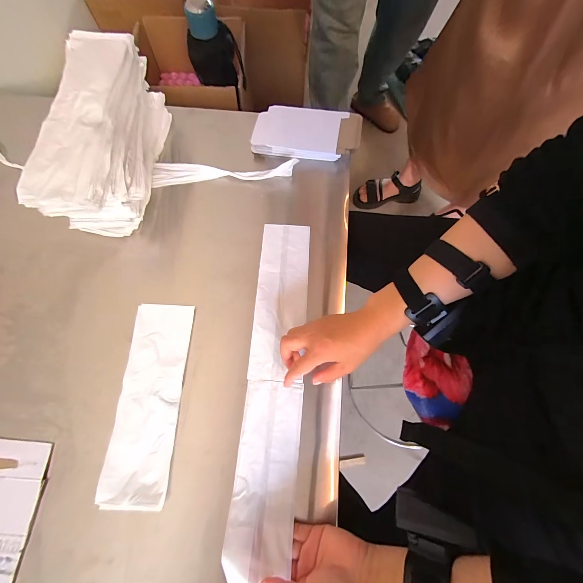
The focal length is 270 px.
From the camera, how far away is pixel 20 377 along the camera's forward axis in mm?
384

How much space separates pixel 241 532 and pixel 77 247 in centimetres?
48.1

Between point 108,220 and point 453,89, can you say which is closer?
point 108,220

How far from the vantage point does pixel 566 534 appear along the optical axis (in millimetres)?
252

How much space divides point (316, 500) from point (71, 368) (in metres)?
0.380

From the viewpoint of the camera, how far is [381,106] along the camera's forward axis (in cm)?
111.5

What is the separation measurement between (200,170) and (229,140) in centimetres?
11.5

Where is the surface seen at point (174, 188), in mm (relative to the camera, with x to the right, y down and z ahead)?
(-214, -188, 496)

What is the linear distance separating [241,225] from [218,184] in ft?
0.335

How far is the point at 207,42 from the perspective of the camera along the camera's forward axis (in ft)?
2.114

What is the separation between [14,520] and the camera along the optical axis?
0.334 metres

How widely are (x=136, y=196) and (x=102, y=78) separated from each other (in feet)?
0.490

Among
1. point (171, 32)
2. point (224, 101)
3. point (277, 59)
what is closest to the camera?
point (224, 101)

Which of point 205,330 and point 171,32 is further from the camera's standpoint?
point 171,32

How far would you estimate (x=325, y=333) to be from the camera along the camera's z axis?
328 millimetres

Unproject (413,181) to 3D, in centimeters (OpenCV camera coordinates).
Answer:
(43.1, -38.9, 95.7)

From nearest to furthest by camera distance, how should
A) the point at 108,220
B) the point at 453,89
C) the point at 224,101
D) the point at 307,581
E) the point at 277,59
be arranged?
the point at 307,581, the point at 108,220, the point at 453,89, the point at 224,101, the point at 277,59

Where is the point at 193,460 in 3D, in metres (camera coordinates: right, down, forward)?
(-0.126, 0.216, 0.348)

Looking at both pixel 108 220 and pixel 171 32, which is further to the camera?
pixel 171 32

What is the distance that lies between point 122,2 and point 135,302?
1.072 metres

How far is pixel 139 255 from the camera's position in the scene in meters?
0.447

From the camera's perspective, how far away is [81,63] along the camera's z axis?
0.377 meters

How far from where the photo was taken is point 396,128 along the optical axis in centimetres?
115.9
